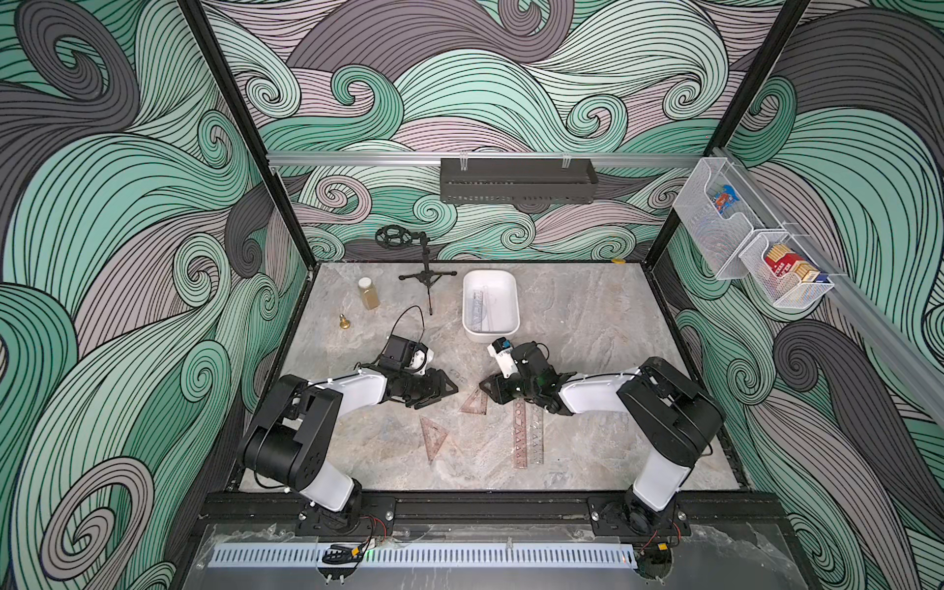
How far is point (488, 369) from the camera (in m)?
0.981
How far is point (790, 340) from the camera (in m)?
0.747
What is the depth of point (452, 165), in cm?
96.0
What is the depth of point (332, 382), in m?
0.548
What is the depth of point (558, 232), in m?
1.198
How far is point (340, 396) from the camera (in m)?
0.499
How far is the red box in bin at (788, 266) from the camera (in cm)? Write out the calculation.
Edges: (769, 250), (807, 281)
Physical span ≈ 8.8 cm
Span in pixels = √((807 − 769)² + (281 − 250)²) = 49 px
Focal length ≈ 360 px
Distance = focal length × physical span / span in pixels = 360 × 8.8 / 49 = 64.7 cm
